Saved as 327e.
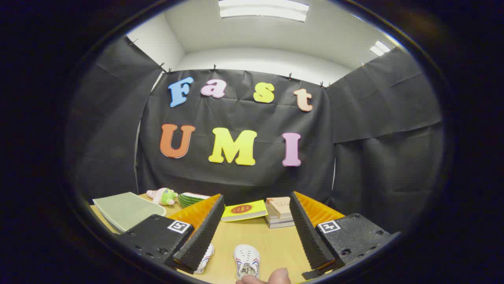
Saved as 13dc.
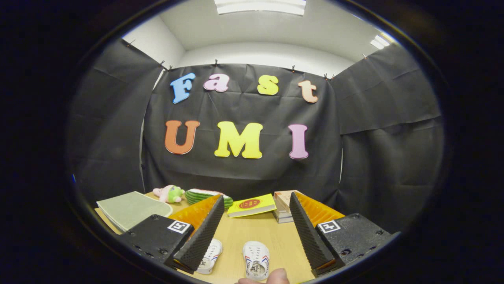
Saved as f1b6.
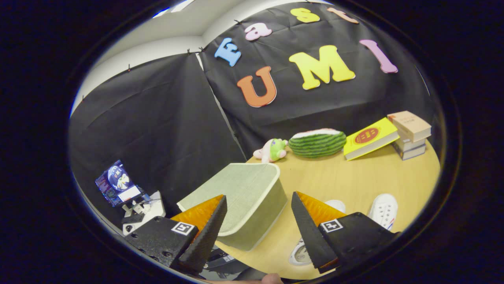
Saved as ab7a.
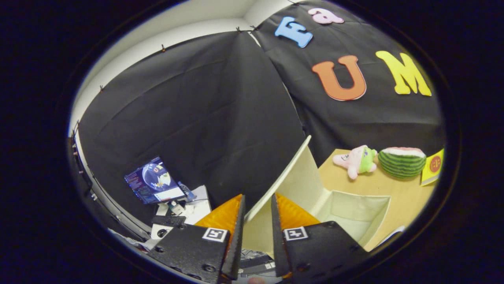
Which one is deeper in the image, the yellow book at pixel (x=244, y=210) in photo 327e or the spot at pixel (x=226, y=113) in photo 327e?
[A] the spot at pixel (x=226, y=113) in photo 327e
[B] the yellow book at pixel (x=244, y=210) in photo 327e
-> A
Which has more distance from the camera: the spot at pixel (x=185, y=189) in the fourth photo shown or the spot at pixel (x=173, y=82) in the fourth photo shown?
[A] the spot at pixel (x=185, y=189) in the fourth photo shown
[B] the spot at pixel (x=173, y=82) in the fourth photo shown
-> A
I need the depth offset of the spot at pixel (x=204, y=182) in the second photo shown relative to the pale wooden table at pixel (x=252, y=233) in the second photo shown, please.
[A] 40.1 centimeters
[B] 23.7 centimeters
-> A
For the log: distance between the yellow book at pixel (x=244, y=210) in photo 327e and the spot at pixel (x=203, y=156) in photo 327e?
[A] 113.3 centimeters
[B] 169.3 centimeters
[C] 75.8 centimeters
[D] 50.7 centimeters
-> D
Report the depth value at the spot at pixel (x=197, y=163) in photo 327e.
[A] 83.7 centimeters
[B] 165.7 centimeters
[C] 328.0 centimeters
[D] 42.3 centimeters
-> A
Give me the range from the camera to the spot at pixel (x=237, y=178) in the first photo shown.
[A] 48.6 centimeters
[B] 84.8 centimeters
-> B
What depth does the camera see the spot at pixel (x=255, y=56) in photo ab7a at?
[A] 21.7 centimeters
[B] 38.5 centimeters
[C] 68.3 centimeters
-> C
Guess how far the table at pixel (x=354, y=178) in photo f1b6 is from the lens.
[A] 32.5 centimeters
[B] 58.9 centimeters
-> A
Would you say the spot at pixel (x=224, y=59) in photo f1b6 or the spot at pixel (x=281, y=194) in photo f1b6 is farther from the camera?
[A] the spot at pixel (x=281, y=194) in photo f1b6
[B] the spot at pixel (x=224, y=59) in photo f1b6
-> B
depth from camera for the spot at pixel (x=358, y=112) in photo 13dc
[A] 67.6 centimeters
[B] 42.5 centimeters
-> A
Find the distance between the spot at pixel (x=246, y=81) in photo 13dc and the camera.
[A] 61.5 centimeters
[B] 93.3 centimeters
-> B
